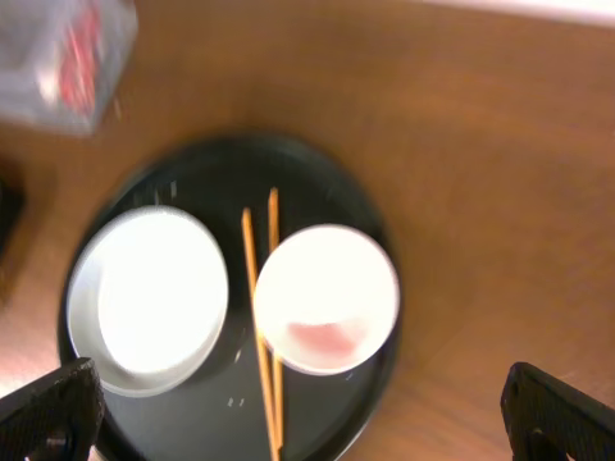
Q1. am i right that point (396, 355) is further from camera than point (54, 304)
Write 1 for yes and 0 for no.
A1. 0

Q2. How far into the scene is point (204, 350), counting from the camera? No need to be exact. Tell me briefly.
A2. It's about 40 centimeters away.

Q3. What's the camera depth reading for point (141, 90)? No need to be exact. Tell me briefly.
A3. Somewhere near 52 centimeters.

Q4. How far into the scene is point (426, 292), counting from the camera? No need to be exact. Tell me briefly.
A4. Point (426, 292) sits about 38 centimeters away.

